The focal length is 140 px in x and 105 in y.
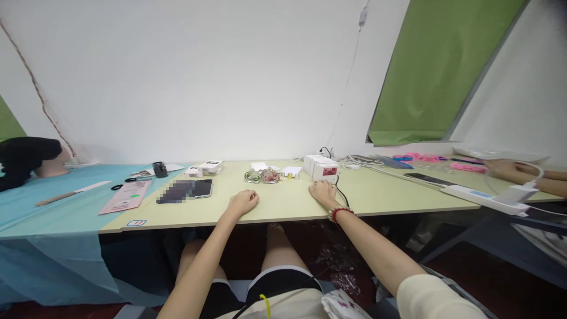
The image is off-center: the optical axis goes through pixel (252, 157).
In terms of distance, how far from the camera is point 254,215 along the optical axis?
37.6 centimetres

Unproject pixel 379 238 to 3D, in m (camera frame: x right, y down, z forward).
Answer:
(0.216, 0.183, 0.235)

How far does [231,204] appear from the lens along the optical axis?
15.32 inches

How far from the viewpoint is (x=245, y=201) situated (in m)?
0.38

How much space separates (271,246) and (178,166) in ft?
2.18

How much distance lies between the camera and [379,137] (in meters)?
0.95

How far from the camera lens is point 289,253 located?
1.564 feet

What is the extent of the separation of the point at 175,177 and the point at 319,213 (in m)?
0.59

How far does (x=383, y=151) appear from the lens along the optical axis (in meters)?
0.92

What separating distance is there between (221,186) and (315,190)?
0.34 metres

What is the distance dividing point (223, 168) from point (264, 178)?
285 millimetres

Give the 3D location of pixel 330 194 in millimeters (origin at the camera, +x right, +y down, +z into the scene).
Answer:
(247, 157, 437)

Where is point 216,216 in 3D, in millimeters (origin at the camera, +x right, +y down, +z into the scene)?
(-99, 221, 384)

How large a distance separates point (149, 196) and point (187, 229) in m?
0.26

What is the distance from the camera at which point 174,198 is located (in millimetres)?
443

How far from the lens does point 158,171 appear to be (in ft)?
2.06

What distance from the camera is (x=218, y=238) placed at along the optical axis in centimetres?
29.5

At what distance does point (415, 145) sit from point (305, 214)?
1.20m
